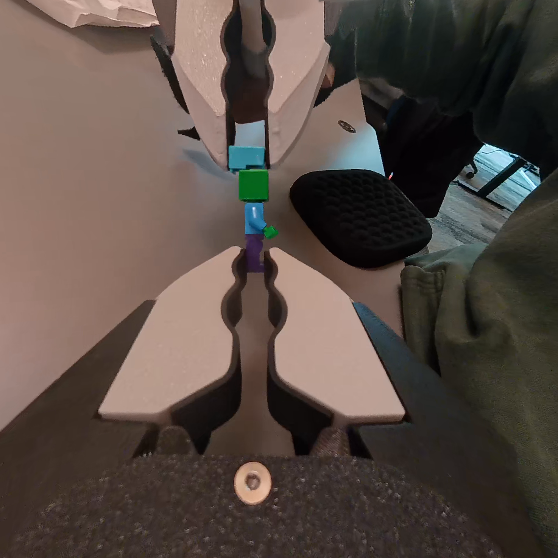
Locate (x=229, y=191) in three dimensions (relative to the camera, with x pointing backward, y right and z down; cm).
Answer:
(-27.9, -4.7, -8.2)

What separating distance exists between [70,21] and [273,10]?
33.2cm

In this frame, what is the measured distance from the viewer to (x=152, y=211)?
224mm

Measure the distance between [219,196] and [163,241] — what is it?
0.080 meters

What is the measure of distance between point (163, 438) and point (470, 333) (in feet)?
0.696

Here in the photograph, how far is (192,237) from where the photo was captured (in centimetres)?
22.7

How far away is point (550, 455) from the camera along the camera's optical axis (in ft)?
0.528

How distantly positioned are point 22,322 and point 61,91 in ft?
0.756

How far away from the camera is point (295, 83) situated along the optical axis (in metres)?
0.125

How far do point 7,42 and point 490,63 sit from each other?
0.449m

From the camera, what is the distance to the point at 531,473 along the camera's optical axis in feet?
0.523

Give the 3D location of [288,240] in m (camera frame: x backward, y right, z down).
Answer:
(-0.275, 0.007, -0.035)

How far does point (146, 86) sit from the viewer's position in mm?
323

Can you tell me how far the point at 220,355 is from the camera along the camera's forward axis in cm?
7.5

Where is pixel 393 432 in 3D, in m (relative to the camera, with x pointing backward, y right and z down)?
(-0.063, 0.022, 0.030)

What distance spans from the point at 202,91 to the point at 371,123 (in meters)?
0.859

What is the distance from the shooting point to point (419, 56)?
0.279 metres

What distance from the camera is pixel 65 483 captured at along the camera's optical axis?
50 mm
